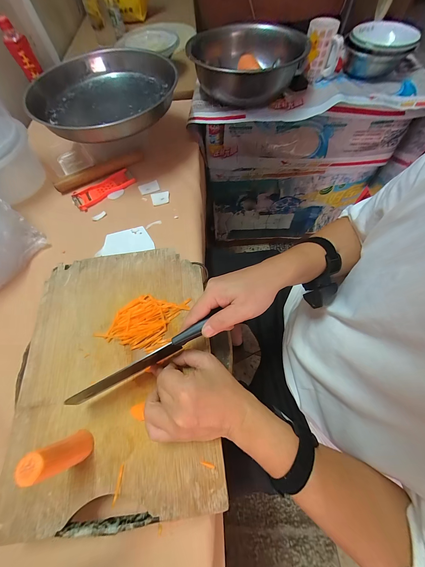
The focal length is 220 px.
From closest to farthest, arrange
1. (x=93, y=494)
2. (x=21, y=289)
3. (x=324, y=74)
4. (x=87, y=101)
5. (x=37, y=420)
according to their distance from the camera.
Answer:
(x=93, y=494)
(x=37, y=420)
(x=21, y=289)
(x=87, y=101)
(x=324, y=74)

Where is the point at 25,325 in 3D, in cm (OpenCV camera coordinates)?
(-41.0, 9.2, 47.1)

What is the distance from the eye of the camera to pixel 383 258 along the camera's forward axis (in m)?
0.289

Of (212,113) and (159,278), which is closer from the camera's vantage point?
(159,278)

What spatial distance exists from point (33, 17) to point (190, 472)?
1.599m

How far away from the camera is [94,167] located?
606 millimetres

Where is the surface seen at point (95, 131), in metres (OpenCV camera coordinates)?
(-0.263, -0.341, 0.483)

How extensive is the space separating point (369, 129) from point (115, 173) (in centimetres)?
87.7

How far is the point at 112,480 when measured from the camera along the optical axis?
0.278m

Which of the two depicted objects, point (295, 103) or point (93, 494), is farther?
point (295, 103)

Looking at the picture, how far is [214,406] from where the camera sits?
0.261 meters

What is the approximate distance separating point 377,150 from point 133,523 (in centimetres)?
120.2

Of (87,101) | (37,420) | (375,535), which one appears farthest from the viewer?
(87,101)

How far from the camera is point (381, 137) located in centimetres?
78.1

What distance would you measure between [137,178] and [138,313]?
494 mm

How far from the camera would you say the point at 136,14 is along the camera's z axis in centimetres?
118.2

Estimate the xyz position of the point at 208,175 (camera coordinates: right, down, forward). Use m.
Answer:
(-0.018, -0.463, 0.923)

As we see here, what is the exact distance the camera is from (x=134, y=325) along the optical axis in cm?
35.3

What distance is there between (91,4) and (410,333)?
1.611 meters

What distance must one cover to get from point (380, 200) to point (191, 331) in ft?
1.079

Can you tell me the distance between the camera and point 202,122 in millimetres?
649

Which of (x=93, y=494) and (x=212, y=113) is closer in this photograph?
(x=93, y=494)

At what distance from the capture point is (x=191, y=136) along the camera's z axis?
698mm
